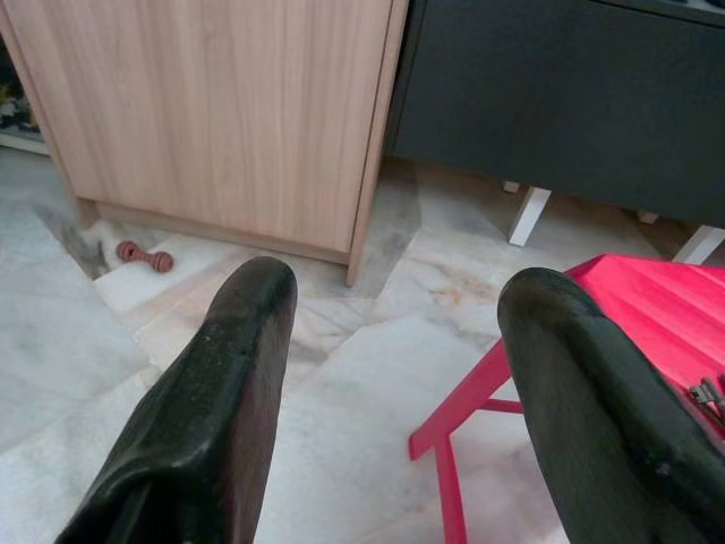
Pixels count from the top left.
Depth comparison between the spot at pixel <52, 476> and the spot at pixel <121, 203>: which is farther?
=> the spot at pixel <121, 203>
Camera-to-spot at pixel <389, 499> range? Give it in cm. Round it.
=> 65 cm.
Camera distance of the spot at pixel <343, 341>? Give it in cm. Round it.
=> About 83 cm from the camera.
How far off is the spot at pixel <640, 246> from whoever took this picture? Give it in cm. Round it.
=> Approximately 119 cm.
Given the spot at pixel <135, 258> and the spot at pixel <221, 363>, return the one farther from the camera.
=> The spot at pixel <135, 258> is the more distant one.
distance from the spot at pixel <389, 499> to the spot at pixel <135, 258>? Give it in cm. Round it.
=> Straight line: 63 cm.
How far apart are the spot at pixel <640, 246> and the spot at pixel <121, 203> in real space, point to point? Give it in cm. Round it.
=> Straight line: 122 cm.
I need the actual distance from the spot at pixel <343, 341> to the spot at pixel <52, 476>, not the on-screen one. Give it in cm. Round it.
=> It's about 46 cm.
